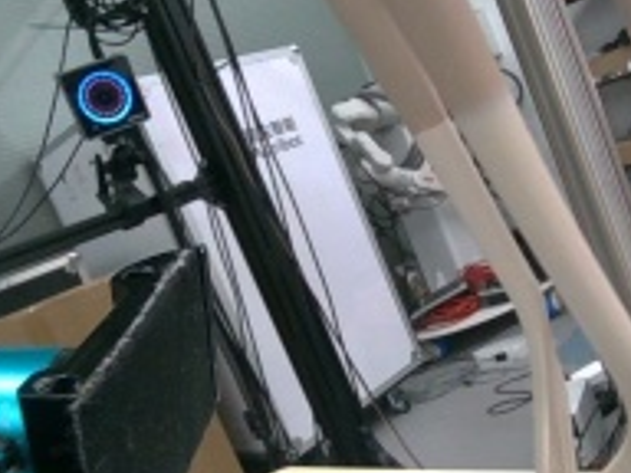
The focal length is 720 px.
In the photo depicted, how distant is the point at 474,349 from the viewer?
2.77 meters

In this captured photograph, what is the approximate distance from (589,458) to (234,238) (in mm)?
960

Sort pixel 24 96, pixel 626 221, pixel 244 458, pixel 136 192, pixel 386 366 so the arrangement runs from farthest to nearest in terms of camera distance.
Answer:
pixel 24 96 > pixel 386 366 > pixel 244 458 > pixel 136 192 > pixel 626 221

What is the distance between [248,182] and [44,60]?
1727mm

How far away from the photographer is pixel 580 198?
0.673 ft

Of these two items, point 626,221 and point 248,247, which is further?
point 248,247

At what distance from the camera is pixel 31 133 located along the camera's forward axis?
2.82 metres

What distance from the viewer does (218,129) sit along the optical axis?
1521 mm

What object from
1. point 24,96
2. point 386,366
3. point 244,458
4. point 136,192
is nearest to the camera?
point 136,192

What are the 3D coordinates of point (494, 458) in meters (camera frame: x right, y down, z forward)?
(0.491, 0.608, 1.898)

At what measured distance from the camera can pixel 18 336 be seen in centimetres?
193.9

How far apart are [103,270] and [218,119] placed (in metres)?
1.03

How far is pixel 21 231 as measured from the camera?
8.735 feet

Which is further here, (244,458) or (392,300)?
(392,300)

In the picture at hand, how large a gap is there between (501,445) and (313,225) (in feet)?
3.19

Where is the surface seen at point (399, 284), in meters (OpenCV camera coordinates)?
(0.374, 0.211, 3.130)

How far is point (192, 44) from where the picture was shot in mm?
1518

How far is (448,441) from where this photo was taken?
6.910 feet

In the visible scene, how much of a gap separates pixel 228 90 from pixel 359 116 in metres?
1.44

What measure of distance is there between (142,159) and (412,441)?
4.244ft

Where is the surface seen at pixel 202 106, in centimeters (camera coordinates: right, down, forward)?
(-22.9, -26.7, 151.5)

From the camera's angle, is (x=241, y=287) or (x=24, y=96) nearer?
(x=241, y=287)

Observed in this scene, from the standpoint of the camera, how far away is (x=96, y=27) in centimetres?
145.4
